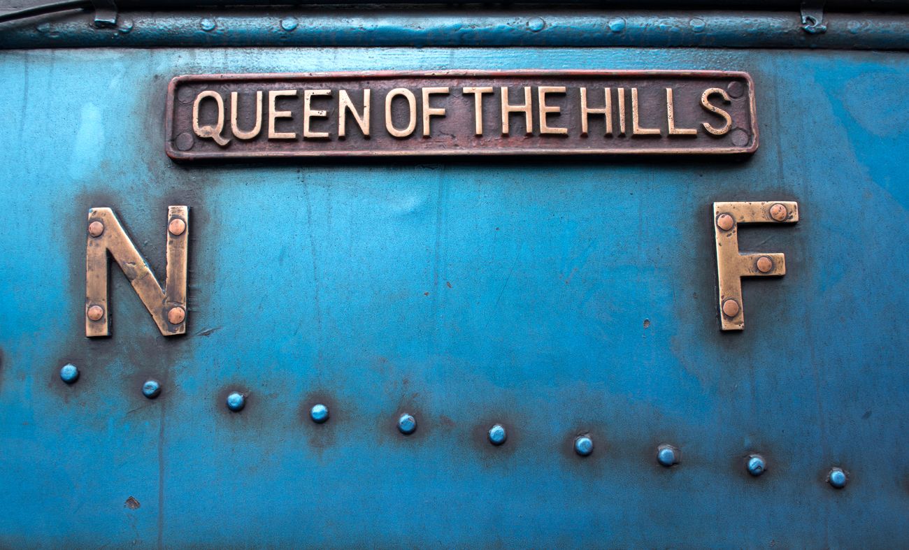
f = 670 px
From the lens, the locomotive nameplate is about 68.0 centimetres away.
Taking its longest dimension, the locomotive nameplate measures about 59.5 centimetres.
